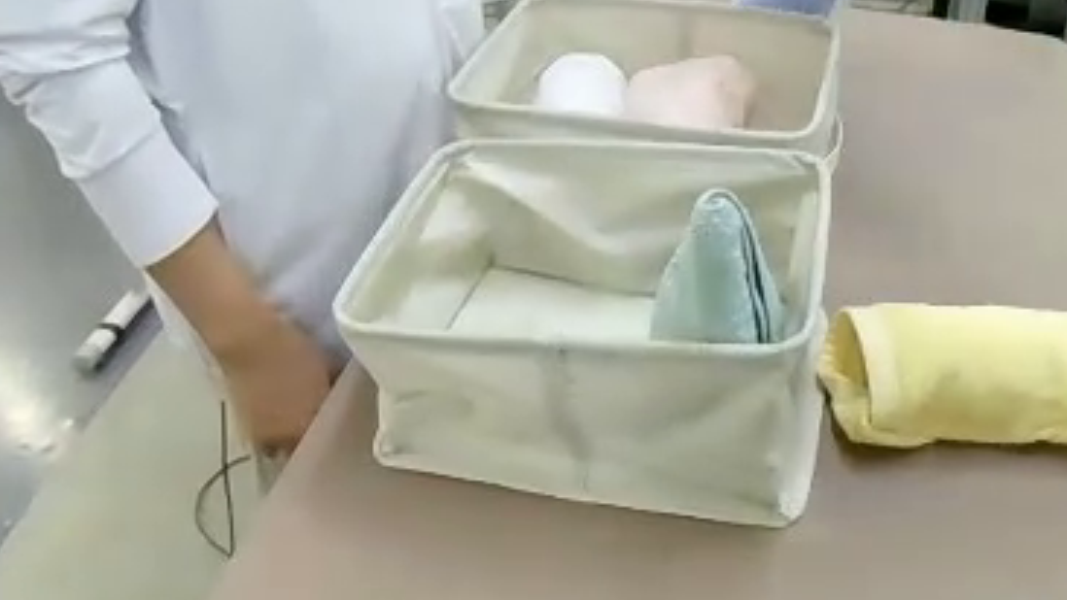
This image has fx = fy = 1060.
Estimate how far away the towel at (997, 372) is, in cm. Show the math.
Real size ~ 9.0 cm
Edge pixels: (997, 307), (997, 444)
Size in pixels = 444 - 307 = 137 px
Depth = focal length * real size / size in pixels = 1060 * 9.0 / 137 = 69.6 cm
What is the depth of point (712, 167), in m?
0.718
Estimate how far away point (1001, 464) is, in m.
0.673
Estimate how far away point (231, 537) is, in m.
1.708
